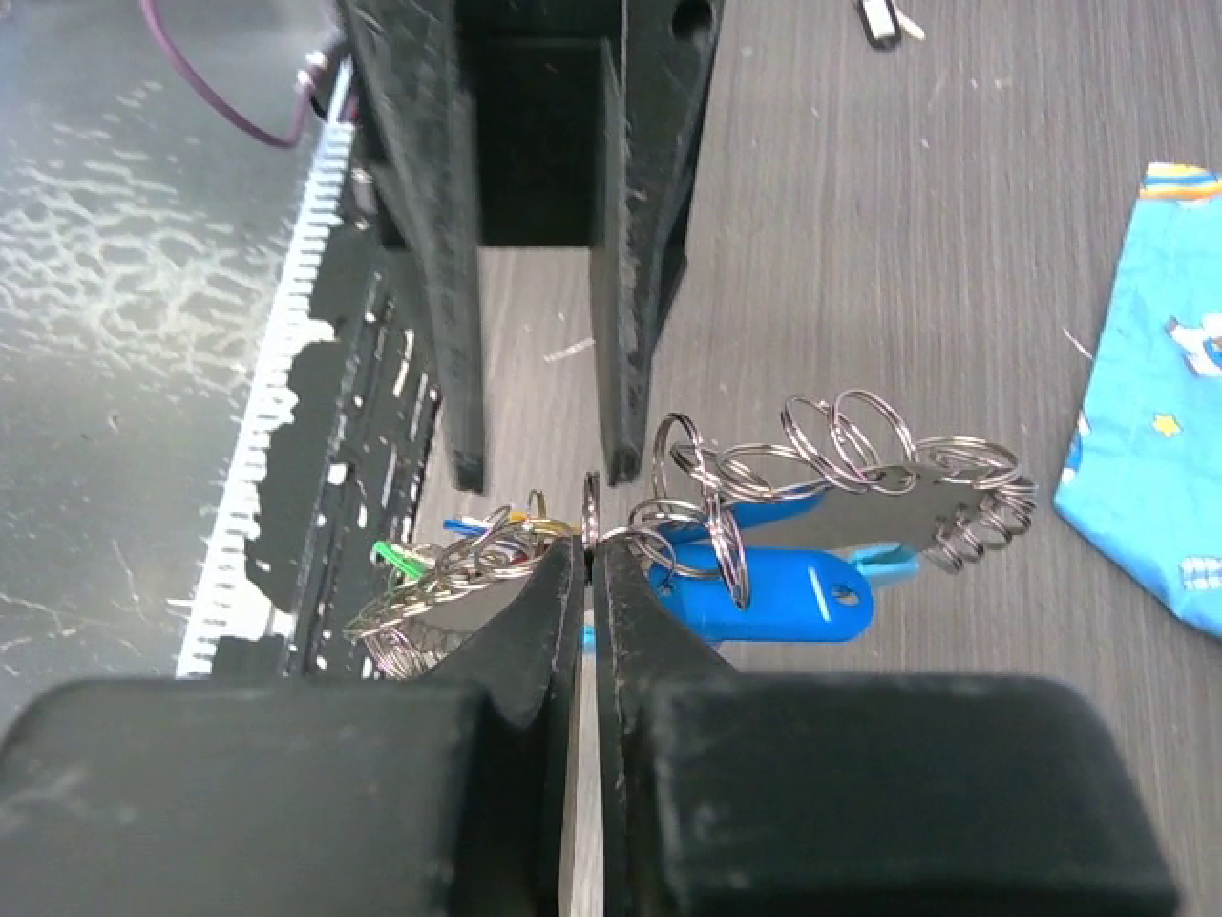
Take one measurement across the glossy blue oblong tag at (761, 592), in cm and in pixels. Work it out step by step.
True size ≈ 1.8 cm
Endpoints: (761, 549), (761, 640)
Size in pixels = 640 - 549 = 91 px
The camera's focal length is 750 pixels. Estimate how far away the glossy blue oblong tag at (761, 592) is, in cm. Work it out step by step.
Depth = focal length * true size / size in pixels = 750 * 1.8 / 91 = 14.8 cm
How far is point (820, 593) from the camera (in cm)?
15.1
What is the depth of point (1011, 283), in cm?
44.3
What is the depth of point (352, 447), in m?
0.47
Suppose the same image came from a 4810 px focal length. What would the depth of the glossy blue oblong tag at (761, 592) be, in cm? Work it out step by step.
Depth = focal length * true size / size in pixels = 4810 * 1.8 / 91 = 95.1 cm
